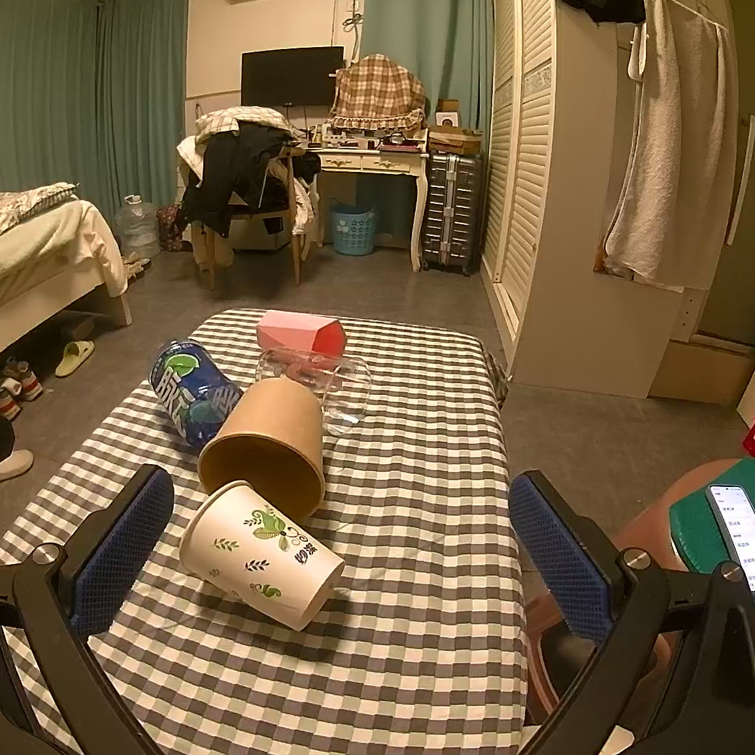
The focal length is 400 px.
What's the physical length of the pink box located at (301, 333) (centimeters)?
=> 11 cm
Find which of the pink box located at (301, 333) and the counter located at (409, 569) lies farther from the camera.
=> the pink box
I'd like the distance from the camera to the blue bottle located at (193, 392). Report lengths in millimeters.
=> 310 mm
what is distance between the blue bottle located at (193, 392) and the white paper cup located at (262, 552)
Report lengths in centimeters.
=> 16 cm
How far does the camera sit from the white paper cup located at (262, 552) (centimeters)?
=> 19 cm
